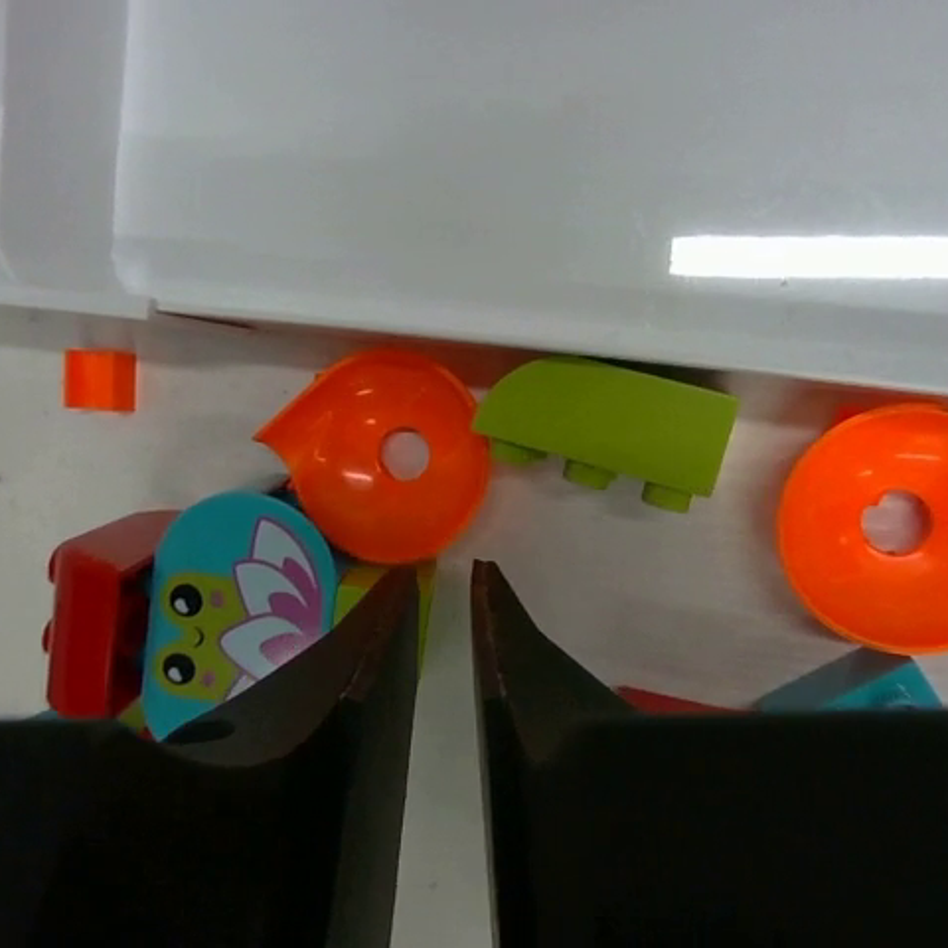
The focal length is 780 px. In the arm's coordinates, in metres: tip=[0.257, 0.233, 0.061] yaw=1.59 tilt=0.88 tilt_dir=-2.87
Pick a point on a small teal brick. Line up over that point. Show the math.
Small teal brick: pixel (866, 680)
Going straight down, the gripper lands at: (498, 555)
Gap right in the image ≈ 0.078 m
Gap up in the image ≈ -0.021 m
Image right, in the arm's axes = (cos(yaw), sin(yaw)) = (cos(1.59), sin(1.59)) = (-0.019, 1.000)
Image up, in the arm's axes = (-sin(yaw), cos(yaw)) = (-1.000, -0.019)
Move = gap right × image right + gap up × image up = 0.078 × (-0.019, 1.000) + (-0.021) × (-1.000, -0.019) = (0.020, 0.078) m
Goal = tip + move = (0.257, 0.233) + (0.020, 0.078) = (0.277, 0.311) m
Length of the move = √(0.020² + 0.078²) = 0.081 m
Lined up before the move (within 0.02 m)? 0.081 ≥ 0.02, so no
